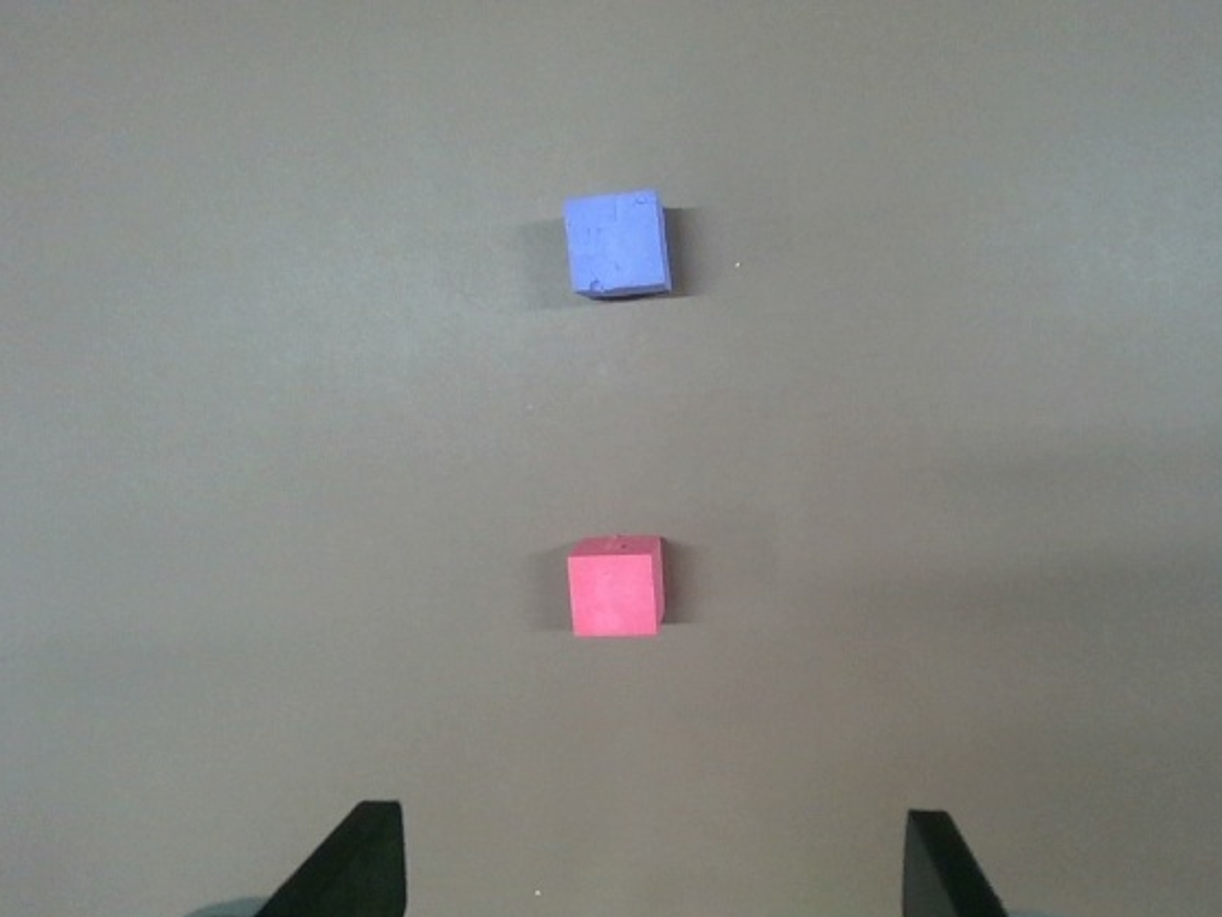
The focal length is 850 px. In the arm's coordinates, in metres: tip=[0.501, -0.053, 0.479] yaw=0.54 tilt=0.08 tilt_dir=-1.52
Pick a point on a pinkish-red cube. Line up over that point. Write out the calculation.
Pinkish-red cube: at (613, 589)
Where the gripper would land: (720, 515)
Gap right in the picture ≈ -0.075 m
Gap up in the picture ≈ -0.044 m
Picture right, in the arm's axes = (cos(yaw), sin(yaw)) = (cos(0.54), sin(0.54)) = (0.858, 0.514)
Picture up, in the arm's axes = (-sin(yaw), cos(yaw)) = (-0.514, 0.858)
Move = gap right × picture right + gap up × picture up = -0.075 × (0.858, 0.514) + (-0.044) × (-0.514, 0.858) = (-0.042, -0.076) m
New position = tip + move = (0.501, -0.053) + (-0.042, -0.076) = (0.459, -0.129) m
Length of the move = √((-0.042)² + (-0.076)²) = 0.087 m
Already lined up (within 0.02 m)? 0.087 ≥ 0.02, so no
